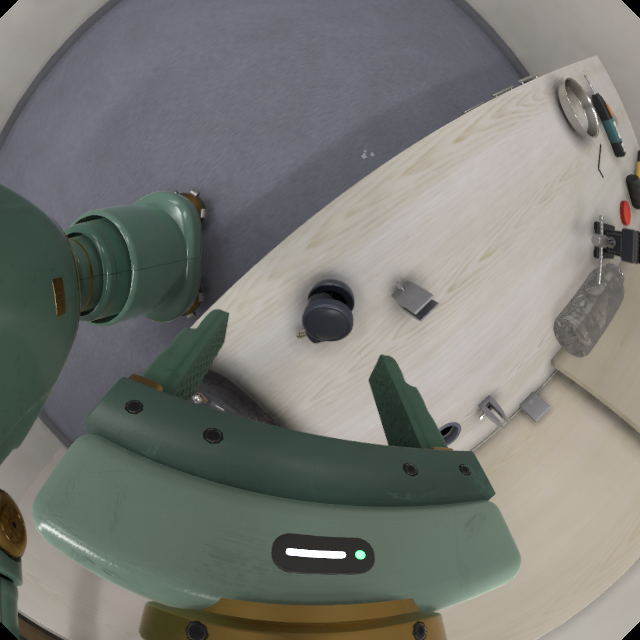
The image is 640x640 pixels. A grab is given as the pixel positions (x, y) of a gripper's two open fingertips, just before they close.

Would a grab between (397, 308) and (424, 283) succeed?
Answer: Yes

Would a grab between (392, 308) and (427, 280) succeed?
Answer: Yes

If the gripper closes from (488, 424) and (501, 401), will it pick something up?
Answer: Yes

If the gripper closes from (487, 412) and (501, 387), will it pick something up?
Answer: No

